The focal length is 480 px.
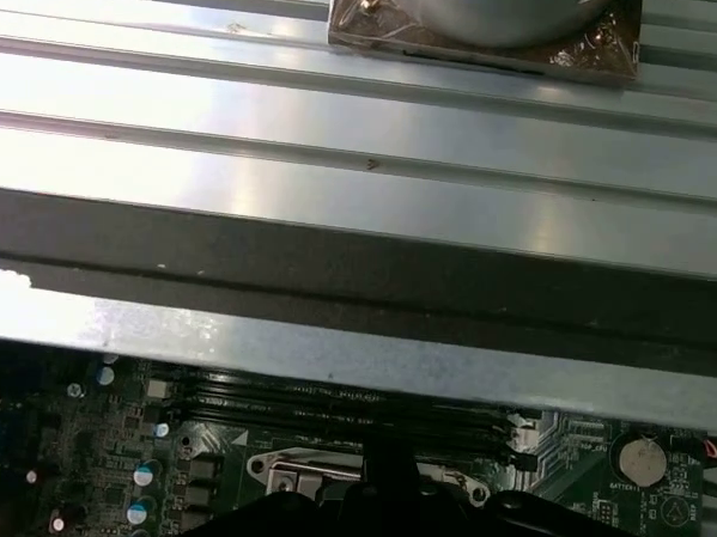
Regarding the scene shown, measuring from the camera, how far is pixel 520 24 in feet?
0.746

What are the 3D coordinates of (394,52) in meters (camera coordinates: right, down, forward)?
(0.019, -0.112, 0.248)

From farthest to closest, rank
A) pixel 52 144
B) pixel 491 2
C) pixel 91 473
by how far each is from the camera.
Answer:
pixel 52 144
pixel 491 2
pixel 91 473

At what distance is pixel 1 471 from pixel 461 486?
188 millimetres

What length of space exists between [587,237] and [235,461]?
196mm

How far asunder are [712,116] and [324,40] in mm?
207

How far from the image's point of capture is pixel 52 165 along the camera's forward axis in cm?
23.7

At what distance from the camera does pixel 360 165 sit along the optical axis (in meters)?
0.247

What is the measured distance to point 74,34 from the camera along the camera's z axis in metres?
0.247

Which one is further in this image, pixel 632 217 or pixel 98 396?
pixel 632 217

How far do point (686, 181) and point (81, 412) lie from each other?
308 millimetres

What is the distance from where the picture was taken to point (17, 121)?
0.788 ft

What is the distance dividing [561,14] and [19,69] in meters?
0.273

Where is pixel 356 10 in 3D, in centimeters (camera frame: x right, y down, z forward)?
(-0.1, -13.2, 24.2)

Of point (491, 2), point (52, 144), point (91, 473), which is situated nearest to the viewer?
point (91, 473)

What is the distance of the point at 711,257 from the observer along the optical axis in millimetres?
235

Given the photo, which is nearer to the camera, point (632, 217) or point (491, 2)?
point (491, 2)

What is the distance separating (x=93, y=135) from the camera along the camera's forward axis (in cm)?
24.1

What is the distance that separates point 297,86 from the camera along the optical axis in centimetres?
24.8

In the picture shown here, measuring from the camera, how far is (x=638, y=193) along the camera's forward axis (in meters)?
0.241

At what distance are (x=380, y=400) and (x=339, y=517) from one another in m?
0.101

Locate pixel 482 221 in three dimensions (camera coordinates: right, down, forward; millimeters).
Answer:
(62, -23, 238)
